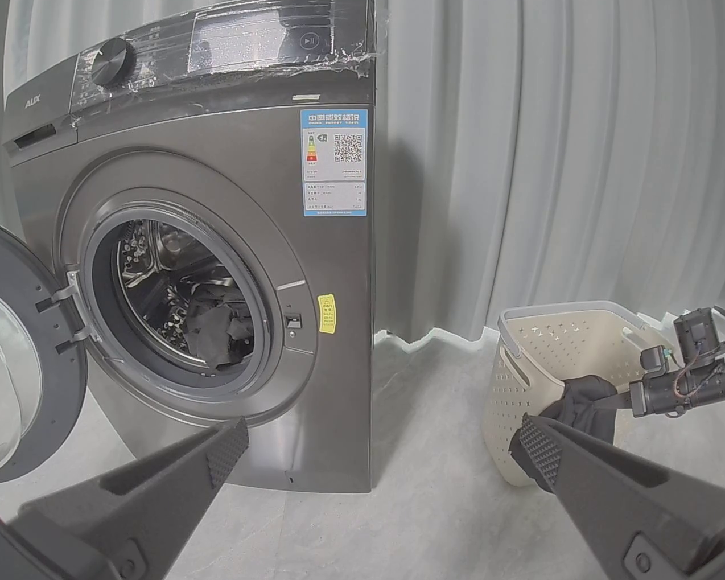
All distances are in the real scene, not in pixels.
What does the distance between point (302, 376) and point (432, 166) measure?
0.665 metres

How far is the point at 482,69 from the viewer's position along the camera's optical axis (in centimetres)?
68.1

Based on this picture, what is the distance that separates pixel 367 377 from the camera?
0.411 metres

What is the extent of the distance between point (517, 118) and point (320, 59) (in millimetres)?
763

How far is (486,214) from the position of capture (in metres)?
0.856

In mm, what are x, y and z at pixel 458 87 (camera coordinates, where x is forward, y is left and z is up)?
(738, -283, 607)

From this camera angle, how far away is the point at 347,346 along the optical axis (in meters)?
0.386

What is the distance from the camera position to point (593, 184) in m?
0.787

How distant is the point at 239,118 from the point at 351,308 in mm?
246

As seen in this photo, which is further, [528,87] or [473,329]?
[473,329]

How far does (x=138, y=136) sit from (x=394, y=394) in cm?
85.2

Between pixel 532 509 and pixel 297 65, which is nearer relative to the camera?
pixel 297 65

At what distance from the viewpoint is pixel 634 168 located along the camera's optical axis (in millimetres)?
751

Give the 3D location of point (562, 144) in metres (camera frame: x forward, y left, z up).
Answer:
(0.738, -0.625, 0.453)

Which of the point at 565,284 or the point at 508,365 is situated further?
the point at 565,284

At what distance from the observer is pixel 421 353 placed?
1.037 m

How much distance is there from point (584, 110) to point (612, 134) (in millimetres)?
137

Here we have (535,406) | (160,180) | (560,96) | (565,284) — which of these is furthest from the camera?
(565,284)

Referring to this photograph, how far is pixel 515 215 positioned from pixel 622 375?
1.935 ft

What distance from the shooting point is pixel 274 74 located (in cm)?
23.6

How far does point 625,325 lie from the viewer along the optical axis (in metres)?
0.576

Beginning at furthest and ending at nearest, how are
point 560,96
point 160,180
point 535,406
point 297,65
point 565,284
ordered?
point 565,284, point 560,96, point 535,406, point 160,180, point 297,65

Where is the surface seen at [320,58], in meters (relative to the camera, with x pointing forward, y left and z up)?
(0.226, 0.042, 0.214)
